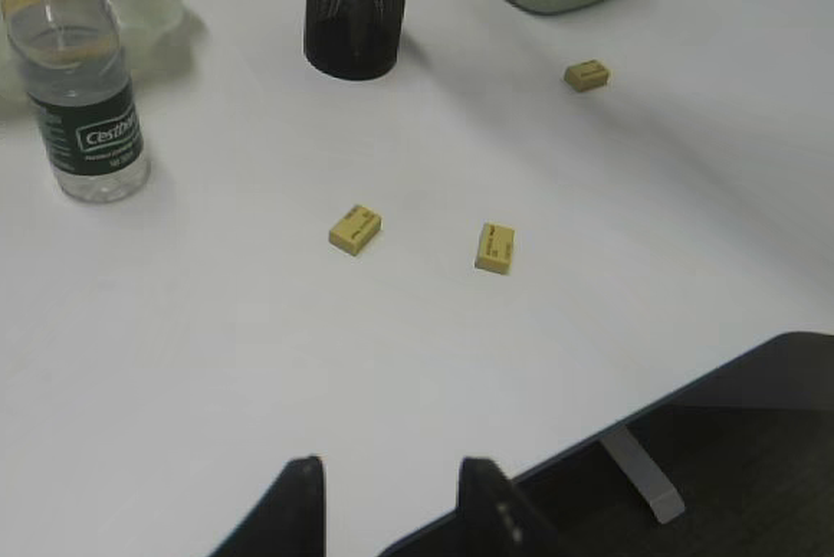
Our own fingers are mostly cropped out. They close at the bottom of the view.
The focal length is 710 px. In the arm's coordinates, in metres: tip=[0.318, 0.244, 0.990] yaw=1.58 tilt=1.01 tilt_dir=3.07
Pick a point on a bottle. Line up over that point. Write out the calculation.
Bottle: at (75, 75)
Spot straight below the gripper: below the picture
Error right in the picture ~ -0.151 m
Error up in the picture ~ 0.291 m
Picture right, in the arm's axes = (cos(yaw), sin(yaw)) = (cos(1.58), sin(1.58)) = (-0.009, 1.000)
Picture up, in the arm's axes = (-sin(yaw), cos(yaw)) = (-1.000, -0.009)
Move = error right * picture right + error up * picture up = -0.151 * (-0.009, 1.000) + 0.291 * (-1.000, -0.009) = (-0.290, -0.154) m
Target = tip + move = (0.318, 0.244) + (-0.290, -0.154) = (0.028, 0.090) m
Length of the move = sqrt((-0.290)**2 + (-0.154)**2) = 0.328 m
Lined up before the move (within 0.02 m)? 0.328 >= 0.02, so no
